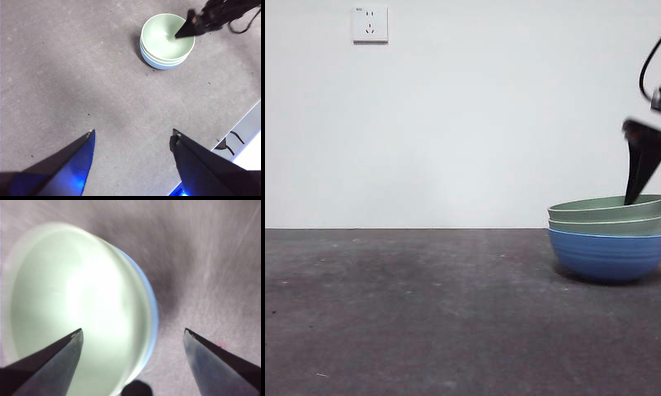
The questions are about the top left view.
the grey counter near column 73, row 73 distance to camera = 49.5 cm
the stacked bowls near column 164, row 42 distance to camera = 54.4 cm
farther object (the spot at pixel column 165, row 142 | the spot at pixel column 192, row 71) = the spot at pixel column 192, row 71
camera-to-spot at pixel column 187, row 77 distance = 54.2 cm
the grey counter near column 73, row 73–the stacked bowls near column 164, row 42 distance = 27.4 cm
distance camera to the spot at pixel column 104, row 159 = 42.2 cm
